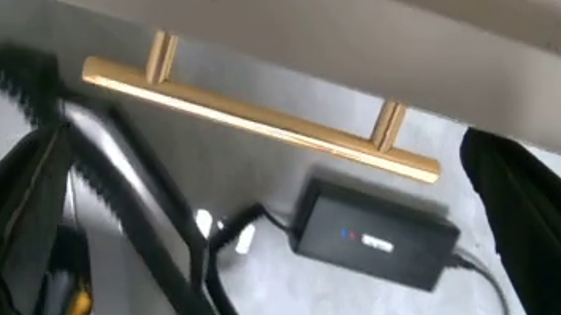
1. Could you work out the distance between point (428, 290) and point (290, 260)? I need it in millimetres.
Around 205 millimetres, point to point.
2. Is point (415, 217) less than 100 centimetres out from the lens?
yes
